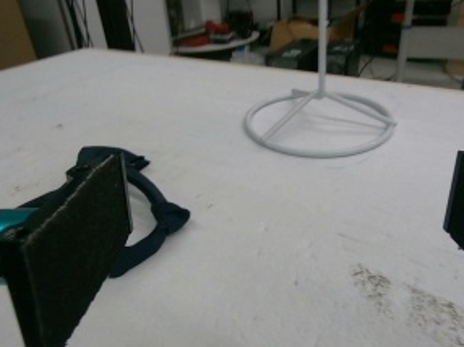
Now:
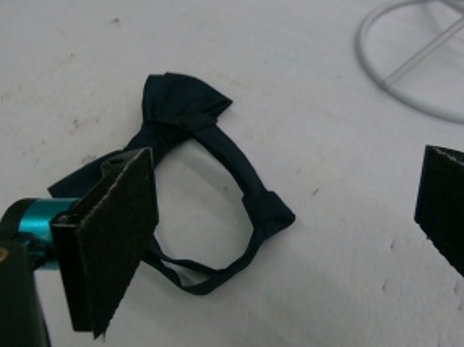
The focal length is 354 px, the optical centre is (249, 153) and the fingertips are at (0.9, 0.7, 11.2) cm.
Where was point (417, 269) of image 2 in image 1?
[283, 239]
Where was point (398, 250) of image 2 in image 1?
[270, 230]
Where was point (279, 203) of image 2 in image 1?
[178, 206]
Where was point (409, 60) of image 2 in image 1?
[276, 124]
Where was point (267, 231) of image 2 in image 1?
[168, 223]
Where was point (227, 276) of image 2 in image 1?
[139, 259]
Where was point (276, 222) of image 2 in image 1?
[175, 217]
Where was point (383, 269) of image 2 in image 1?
[258, 242]
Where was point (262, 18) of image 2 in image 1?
[175, 115]
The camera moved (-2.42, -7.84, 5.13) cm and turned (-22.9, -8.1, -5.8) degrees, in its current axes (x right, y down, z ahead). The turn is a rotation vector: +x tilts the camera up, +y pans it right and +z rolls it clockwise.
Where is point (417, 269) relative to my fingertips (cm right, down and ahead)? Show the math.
Same point in image 1: (283, 239)
Lens distortion: small
With the camera's turn undone = (283, 239) rotated by (22.9, 8.1, 5.8) degrees = (332, 101)
Parallax in y = 101 − 269 = -168 px
Pixels from centre = 101 − 153 = -52 px
Depth = (focal length × move down − pixels from centre × move ahead) / parallax = (354 × (-7.84) − (-52) × 5.13) / (-168) = (-2775.36 − (-266.76)) / (-168) = -2508.6 / (-168) = 14.9 cm
Right of the camera = (x − centre x) × depth / focal length = (417 − 249) × 14.9 / 354 = 7.1 cm
Down from the camera = (y − centre y) × depth / focal length = (269 − 153) × 14.9 / 354 = 4.9 cm
From the fingertips = (right, down, depth) − fingertips = (7.1, 4.9, 14.9) − (0.9, 0.7, 11.2) = (6.2, 4.2, 3.7) cm
Between the fingers? no
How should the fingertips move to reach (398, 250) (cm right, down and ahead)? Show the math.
Same point in image 1: (270, 230)
Lens distortion: small
With the camera's turn undone = (270, 230) rotated by (22.9, 8.1, 5.8) degrees = (320, 91)
Parallax in y = 91 − 250 = -159 px
Pixels from centre = 91 − 153 = -62 px
Depth = (focal length × move down − pixels from centre × move ahead) / parallax = (354 × (-7.84) − (-62) × 5.13) / (-159) = (-2775.36 − (-318.06)) / (-159) = -2457.3 / (-159) = 15.5 cm
Right of the camera = (x − centre x) × depth / focal length = (398 − 249) × 15.5 / 354 = 6.5 cm
Down from the camera = (y − centre y) × depth / focal length = (250 − 153) × 15.5 / 354 = 4.2 cm
From the fingertips = (right, down, depth) − fingertips = (6.5, 4.2, 15.5) − (0.9, 0.7, 11.2) = (5.6, 3.5, 4.3) cm
Between the fingers? no
